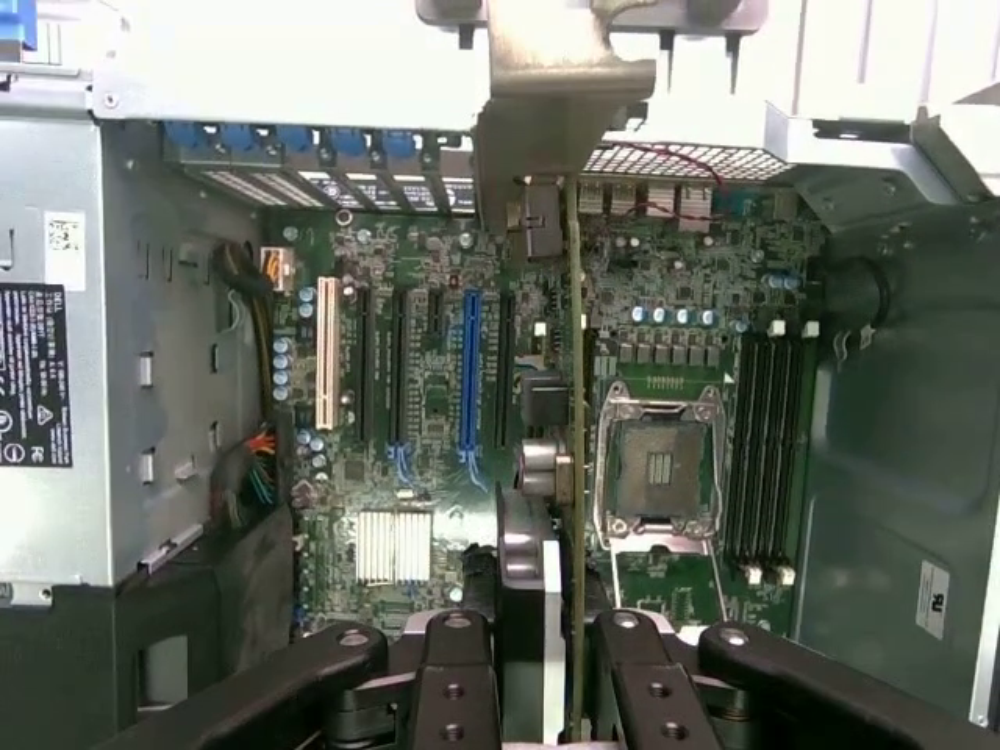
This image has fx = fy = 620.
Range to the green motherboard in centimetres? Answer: 35.4 centimeters
